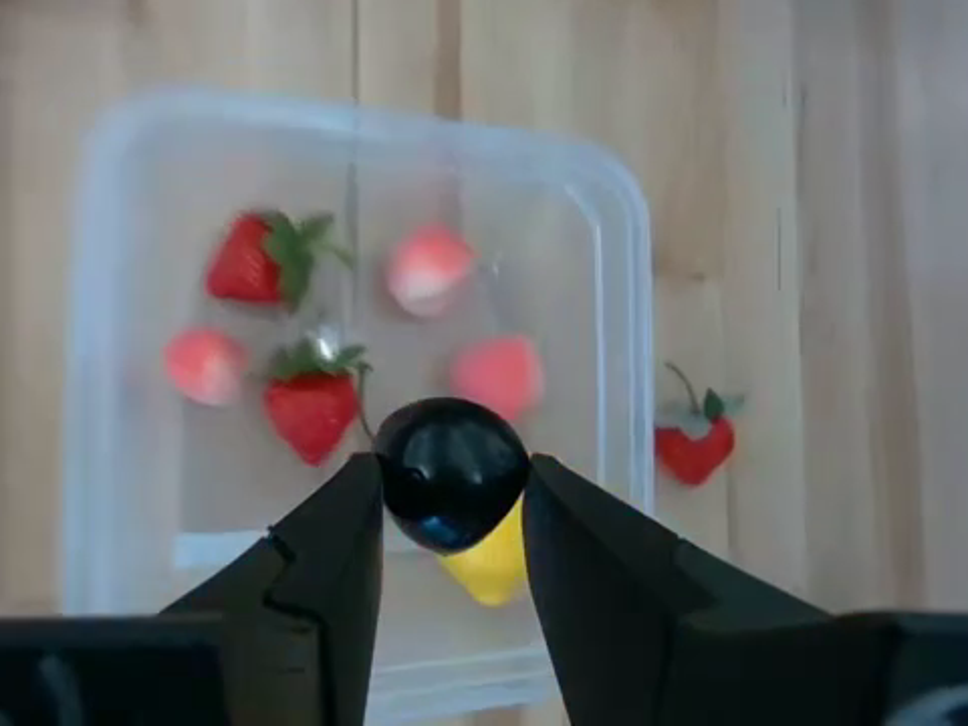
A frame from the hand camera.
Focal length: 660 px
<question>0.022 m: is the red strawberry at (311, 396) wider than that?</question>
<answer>yes</answer>
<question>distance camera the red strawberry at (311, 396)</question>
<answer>0.214 m, roughly.</answer>
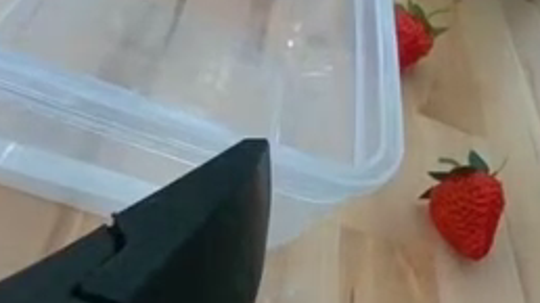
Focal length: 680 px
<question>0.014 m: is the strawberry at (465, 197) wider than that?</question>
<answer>yes</answer>
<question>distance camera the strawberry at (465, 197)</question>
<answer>0.293 m, roughly.</answer>
